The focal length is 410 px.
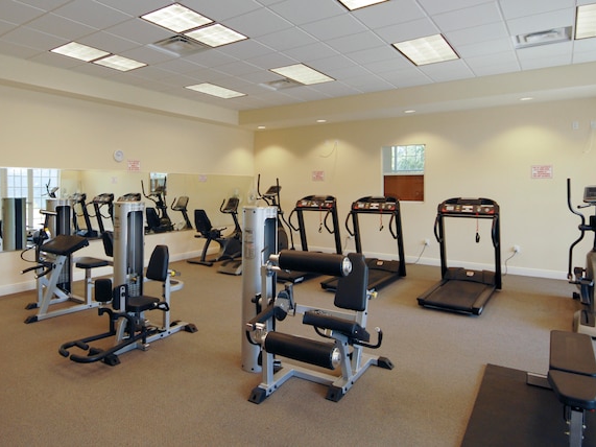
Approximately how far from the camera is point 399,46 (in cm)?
463

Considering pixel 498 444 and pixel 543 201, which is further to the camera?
pixel 543 201

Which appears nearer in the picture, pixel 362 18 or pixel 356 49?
pixel 362 18

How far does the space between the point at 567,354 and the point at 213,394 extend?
7.22ft

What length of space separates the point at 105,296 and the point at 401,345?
2571 millimetres

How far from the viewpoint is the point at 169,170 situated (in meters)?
7.38

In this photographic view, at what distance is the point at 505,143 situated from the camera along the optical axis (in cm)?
646

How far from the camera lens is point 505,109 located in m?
6.43

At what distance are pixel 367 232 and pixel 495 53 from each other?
12.7 feet

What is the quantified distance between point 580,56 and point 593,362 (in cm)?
424

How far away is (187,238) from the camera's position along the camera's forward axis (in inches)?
310

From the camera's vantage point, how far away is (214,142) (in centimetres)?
824

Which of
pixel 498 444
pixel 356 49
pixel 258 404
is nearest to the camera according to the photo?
pixel 498 444

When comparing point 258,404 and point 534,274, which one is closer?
point 258,404

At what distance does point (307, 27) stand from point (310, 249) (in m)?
5.13

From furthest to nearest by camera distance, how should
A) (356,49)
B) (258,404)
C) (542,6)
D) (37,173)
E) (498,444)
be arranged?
1. (37,173)
2. (356,49)
3. (542,6)
4. (258,404)
5. (498,444)

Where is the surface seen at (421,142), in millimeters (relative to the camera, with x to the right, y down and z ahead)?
(2163, -1422, 7220)

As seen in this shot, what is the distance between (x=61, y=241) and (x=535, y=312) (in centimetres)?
519

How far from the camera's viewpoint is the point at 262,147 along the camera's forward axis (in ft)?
30.0

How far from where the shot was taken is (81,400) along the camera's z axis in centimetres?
274

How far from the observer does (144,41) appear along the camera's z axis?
445 centimetres

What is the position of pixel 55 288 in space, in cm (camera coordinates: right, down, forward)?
(-277, 75, 470)

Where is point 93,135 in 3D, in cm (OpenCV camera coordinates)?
(-308, -133, 619)
